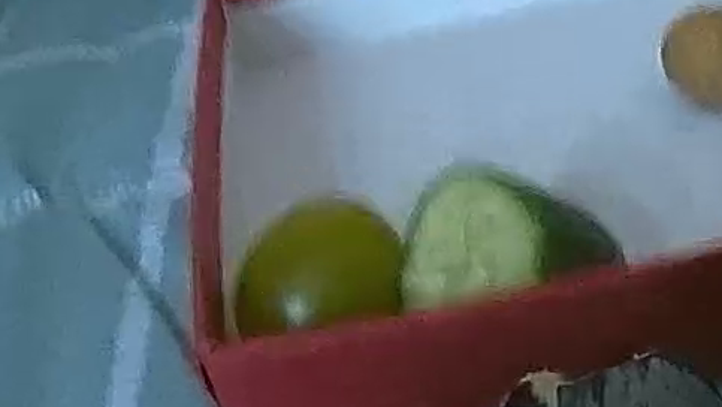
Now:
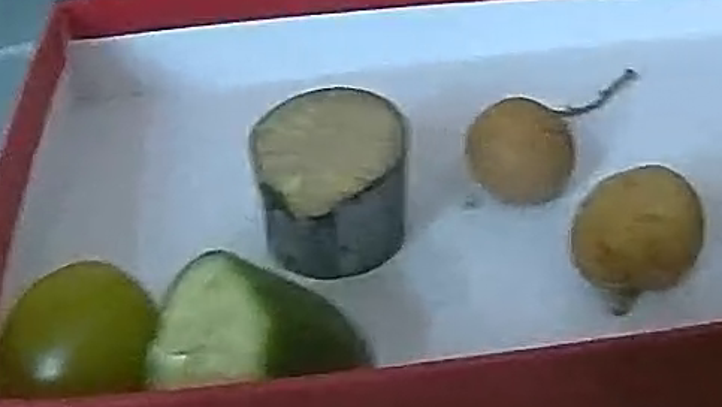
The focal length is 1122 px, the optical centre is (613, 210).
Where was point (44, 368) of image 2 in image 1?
[291, 309]
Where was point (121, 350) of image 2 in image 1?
[371, 281]
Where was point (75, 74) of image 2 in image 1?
[238, 39]
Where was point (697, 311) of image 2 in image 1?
out of view
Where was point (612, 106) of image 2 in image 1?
out of view
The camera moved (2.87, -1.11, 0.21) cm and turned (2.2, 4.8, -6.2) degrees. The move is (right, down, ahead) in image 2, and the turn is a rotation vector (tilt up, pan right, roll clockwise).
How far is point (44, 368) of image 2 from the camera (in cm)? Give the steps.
Same point in image 1: (291, 309)
Lens distortion: too large to triangulate
Estimated depth ≈ 18.0 cm
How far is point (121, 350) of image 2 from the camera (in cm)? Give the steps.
Same point in image 1: (371, 281)
Lens distortion: too large to triangulate
Estimated depth ≈ 18.6 cm
